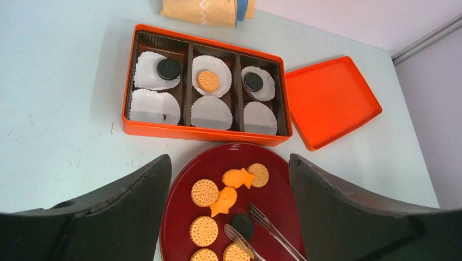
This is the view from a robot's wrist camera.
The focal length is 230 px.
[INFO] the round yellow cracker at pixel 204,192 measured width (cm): 4.7
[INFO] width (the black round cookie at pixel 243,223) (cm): 4.4
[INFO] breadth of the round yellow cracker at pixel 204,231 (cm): 4.7
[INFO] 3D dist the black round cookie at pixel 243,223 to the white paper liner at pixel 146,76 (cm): 33.3
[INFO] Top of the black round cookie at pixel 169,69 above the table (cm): 1.6
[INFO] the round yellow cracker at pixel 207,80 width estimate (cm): 4.7
